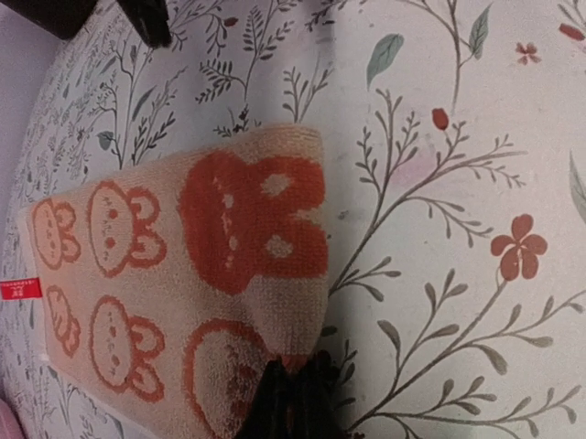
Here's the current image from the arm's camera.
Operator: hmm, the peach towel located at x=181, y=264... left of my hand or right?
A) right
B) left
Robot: B
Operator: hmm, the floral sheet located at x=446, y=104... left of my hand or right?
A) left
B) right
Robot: B
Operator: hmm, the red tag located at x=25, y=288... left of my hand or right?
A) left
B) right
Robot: A
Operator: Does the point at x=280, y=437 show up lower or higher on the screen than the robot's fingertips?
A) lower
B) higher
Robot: A
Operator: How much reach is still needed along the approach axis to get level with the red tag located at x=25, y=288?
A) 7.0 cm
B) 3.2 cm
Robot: A
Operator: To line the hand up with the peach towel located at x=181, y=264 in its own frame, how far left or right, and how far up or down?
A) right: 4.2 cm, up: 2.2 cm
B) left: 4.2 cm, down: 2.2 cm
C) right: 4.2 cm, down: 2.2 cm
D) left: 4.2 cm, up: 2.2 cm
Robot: D
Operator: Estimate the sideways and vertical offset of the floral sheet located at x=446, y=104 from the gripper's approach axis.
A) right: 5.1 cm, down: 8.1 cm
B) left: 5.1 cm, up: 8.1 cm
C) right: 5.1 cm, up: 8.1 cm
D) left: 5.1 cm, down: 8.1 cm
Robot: C
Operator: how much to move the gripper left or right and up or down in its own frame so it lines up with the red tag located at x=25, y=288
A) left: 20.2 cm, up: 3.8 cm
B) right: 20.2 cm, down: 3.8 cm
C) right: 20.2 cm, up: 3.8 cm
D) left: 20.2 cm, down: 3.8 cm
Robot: D
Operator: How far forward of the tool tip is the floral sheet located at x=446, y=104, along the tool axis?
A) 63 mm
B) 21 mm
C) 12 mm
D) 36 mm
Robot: D
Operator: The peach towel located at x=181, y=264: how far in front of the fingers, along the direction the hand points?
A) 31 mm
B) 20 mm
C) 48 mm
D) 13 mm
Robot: A
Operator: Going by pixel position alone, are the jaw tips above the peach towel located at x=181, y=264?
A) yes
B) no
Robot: B
